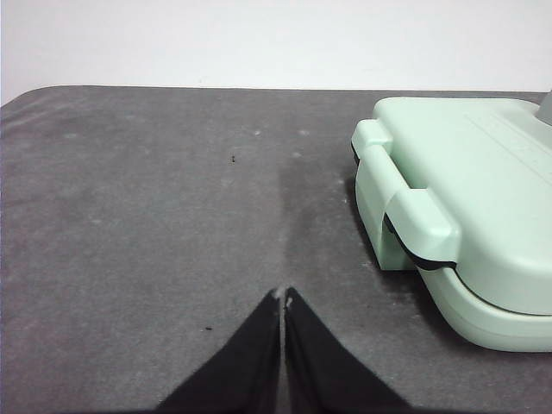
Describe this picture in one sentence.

A pale green appliance or case with rounded corners sits at the right side of a dark grey surface, with a white background behind it and the dark tip of a gripper at the bottom.

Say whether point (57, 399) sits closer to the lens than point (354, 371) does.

no

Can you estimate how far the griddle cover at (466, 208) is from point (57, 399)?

Straight line: 0.249 meters.

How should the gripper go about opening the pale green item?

Lift gently by its front handle.

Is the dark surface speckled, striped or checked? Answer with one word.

Speckled

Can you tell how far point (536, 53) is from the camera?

I'd say 0.680 meters.

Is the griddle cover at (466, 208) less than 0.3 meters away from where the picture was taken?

yes

